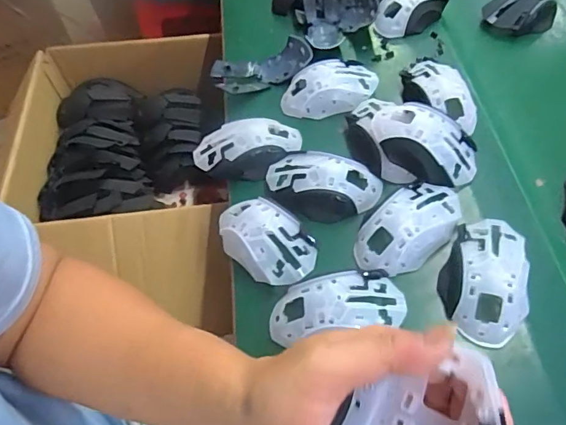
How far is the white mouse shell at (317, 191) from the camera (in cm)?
47.4
